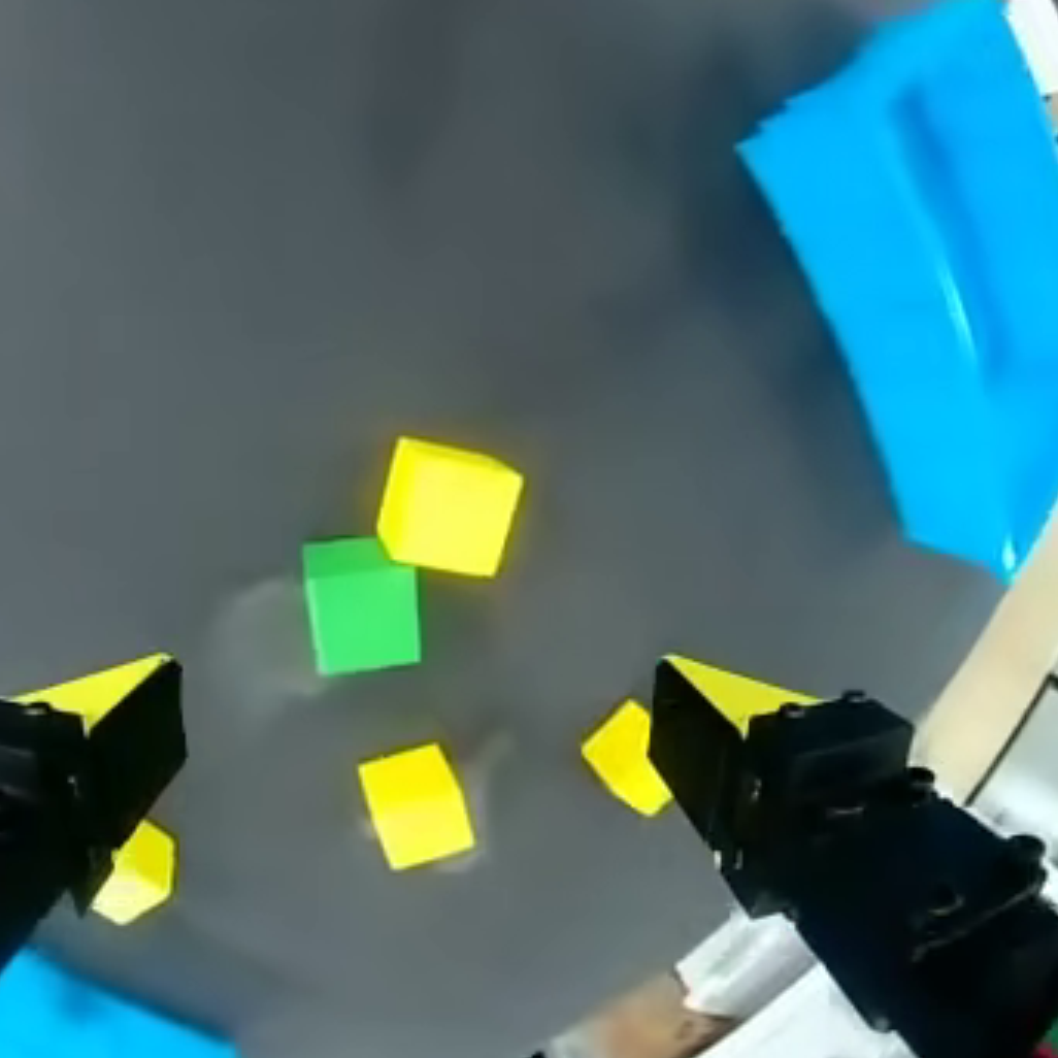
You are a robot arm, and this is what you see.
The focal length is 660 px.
I'm about to grab the green cube at pixel [363, 604]. How wide is it (cm)?
Answer:
3.0
